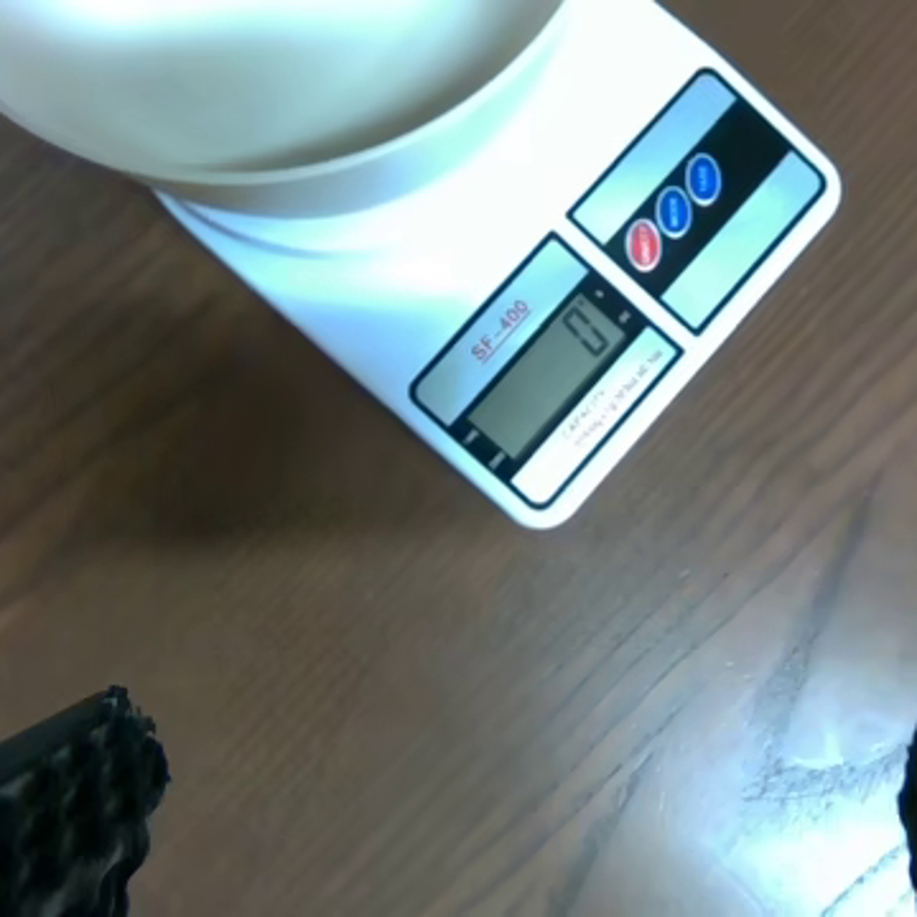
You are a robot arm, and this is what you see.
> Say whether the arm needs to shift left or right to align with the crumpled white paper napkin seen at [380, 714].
No crumpled white paper napkin in view.
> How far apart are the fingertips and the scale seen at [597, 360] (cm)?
17.3
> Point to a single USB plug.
Not found.
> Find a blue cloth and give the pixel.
No blue cloth in this image.
